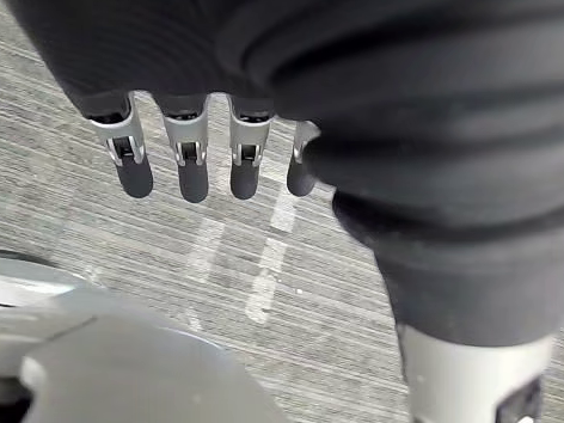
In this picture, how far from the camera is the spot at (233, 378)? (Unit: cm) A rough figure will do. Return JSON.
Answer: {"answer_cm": 13}
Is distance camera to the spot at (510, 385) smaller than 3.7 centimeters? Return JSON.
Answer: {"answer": false}
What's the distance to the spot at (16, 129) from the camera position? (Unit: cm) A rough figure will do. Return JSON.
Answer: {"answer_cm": 51}
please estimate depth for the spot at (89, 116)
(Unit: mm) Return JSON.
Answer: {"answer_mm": 120}
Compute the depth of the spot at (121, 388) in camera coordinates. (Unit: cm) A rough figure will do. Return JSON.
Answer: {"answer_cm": 8}
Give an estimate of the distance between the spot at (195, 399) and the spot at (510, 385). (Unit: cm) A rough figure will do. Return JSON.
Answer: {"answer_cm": 7}
